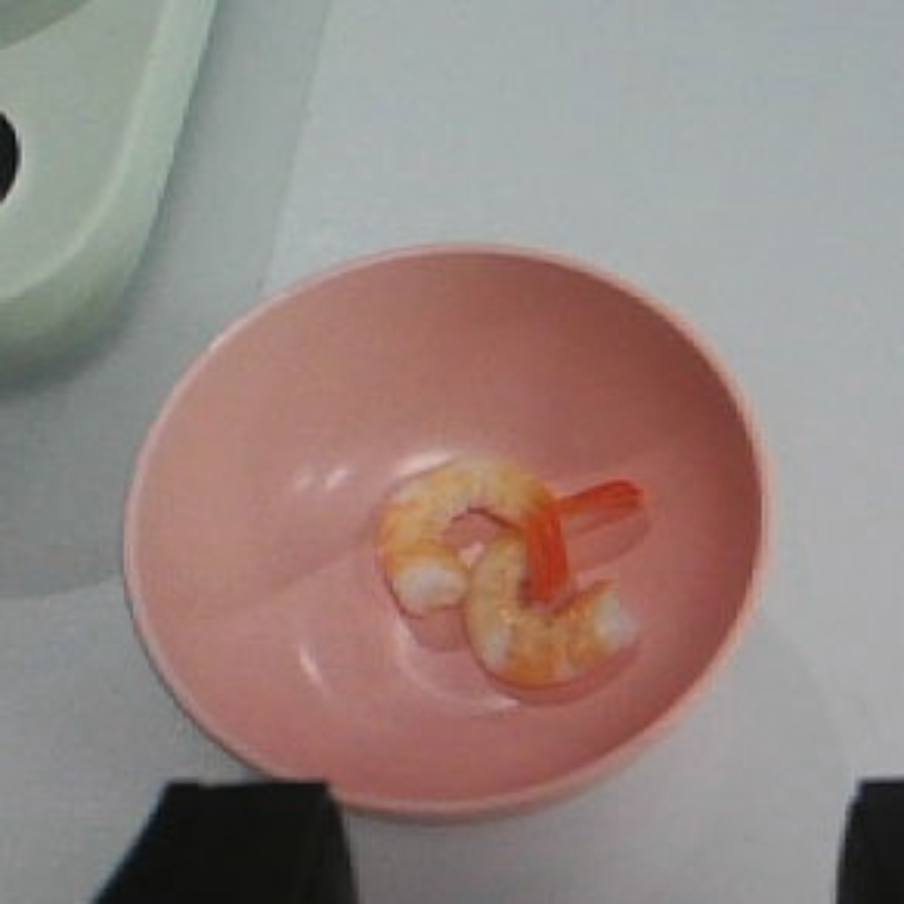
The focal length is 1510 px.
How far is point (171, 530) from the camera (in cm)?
33.3
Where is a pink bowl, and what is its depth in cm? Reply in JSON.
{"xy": [400, 363], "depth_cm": 36.5}
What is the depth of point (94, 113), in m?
0.374
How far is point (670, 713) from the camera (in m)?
0.294
